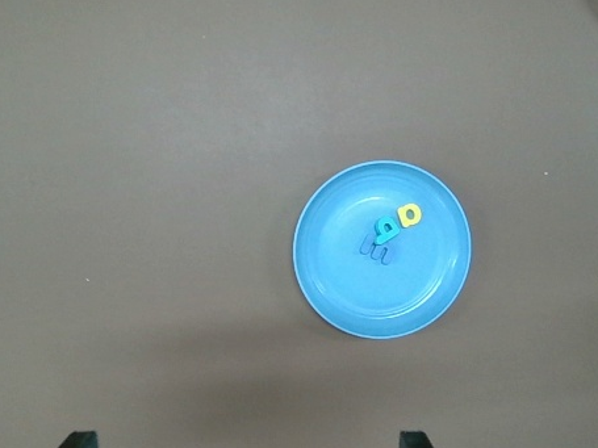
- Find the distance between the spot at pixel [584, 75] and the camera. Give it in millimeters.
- About 589 millimeters.
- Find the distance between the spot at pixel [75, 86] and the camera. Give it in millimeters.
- About 561 millimeters.
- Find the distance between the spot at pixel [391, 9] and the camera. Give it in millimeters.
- About 575 millimeters.
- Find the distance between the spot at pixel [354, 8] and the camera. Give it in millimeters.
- About 573 millimeters.
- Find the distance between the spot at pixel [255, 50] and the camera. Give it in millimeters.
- About 570 millimeters.
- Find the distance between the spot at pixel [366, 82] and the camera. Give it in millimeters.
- About 578 millimeters.
